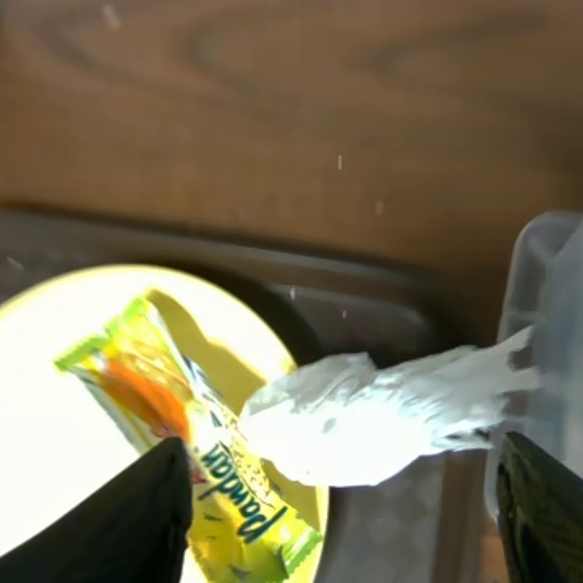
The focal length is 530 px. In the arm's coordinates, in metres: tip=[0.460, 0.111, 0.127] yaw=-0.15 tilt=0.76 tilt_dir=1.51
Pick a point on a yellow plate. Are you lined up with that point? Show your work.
Yellow plate: pixel (8, 446)
Going straight down, the gripper lands at: (359, 475)
Gap right in the image ≈ -0.156 m
Gap up in the image ≈ 0.010 m
Image right, in the arm's axes = (cos(yaw), sin(yaw)) = (cos(-0.15), sin(-0.15)) = (0.989, -0.149)
Image up, in the arm's axes = (-sin(yaw), cos(yaw)) = (0.149, 0.989)
Move = gap right × image right + gap up × image up = -0.156 × (0.989, -0.149) + 0.010 × (0.149, 0.989) = (-0.153, 0.033) m
Target = tip + move = (0.460, 0.111) + (-0.153, 0.033) = (0.307, 0.144) m
Distance to move = √((-0.153)² + 0.033²) = 0.157 m
Lined up (within 0.02 m)? 0.157 ≥ 0.02, so no
